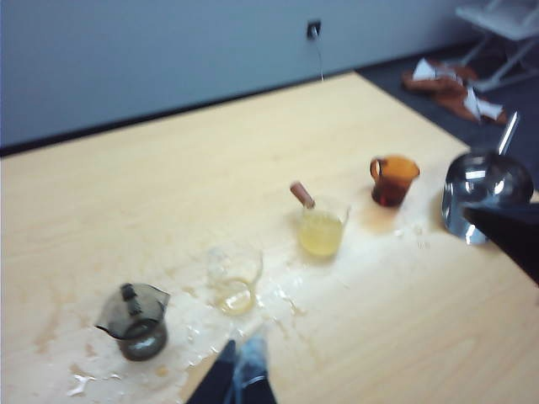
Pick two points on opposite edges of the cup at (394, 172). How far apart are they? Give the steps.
True size ≈ 7.7 cm
Opposite edges: (393, 155), (397, 205)
Apparent size = √((397 - 393)² + (205 - 155)²) = 50 px
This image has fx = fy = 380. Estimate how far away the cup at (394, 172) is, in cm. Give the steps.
Depth = focal length · true size / apparent size = 380 · 7.7 / 50 = 58.5 cm
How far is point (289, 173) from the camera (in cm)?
62.5
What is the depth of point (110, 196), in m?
0.56
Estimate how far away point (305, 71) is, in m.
2.35
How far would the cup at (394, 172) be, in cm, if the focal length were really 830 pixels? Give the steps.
Depth = focal length · true size / apparent size = 830 · 7.7 / 50 = 127.8 cm
